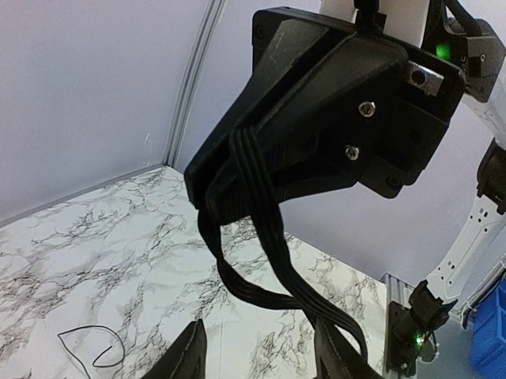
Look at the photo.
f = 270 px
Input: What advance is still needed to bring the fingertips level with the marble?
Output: approximately 266 mm
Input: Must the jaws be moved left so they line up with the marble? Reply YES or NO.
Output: YES
